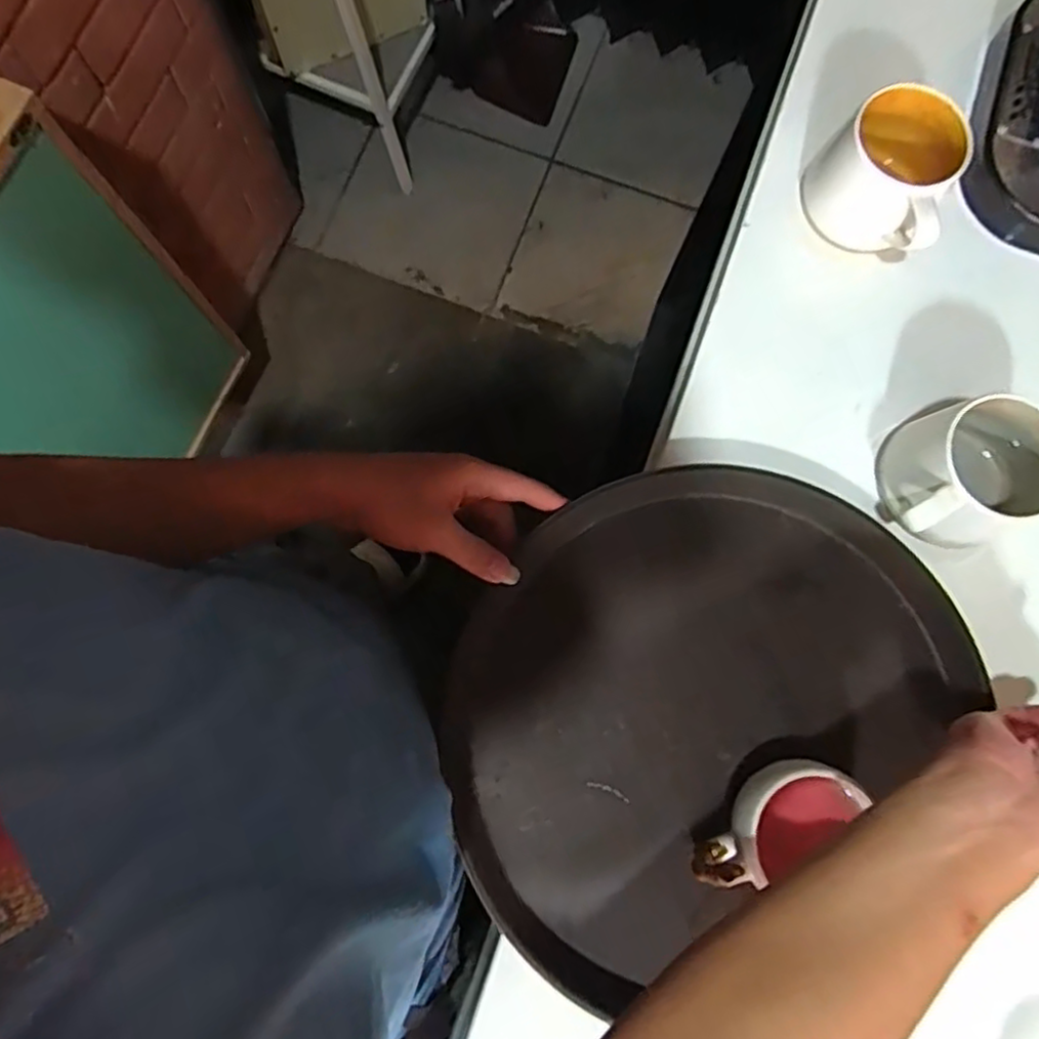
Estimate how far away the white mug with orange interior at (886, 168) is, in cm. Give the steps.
Endpoints: (805, 168), (967, 167)
True size ≈ 11.2 cm
Apparent size = √((967 - 805)² + (168 - 167)²) = 162 px
Focal length ≈ 700 px
Depth = focal length × true size / apparent size = 700 × 11.2 / 162 = 48.4 cm
